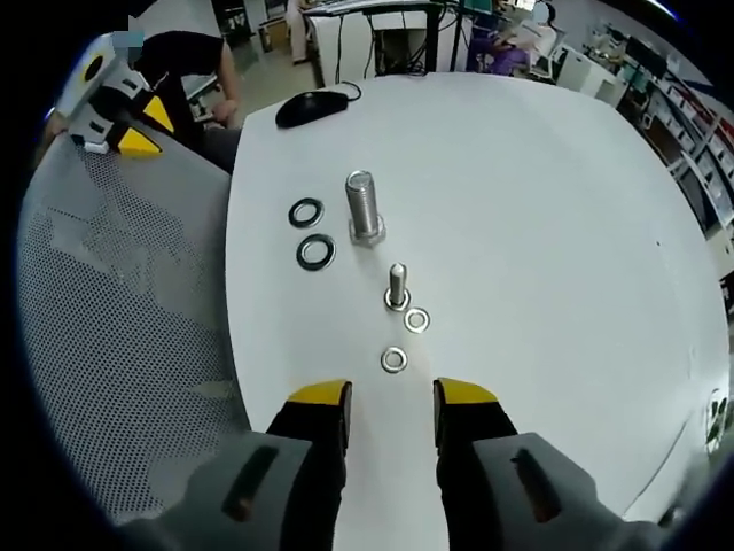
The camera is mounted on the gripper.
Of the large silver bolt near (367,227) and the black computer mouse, the large silver bolt is taller.
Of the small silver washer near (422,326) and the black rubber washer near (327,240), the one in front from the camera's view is the small silver washer.
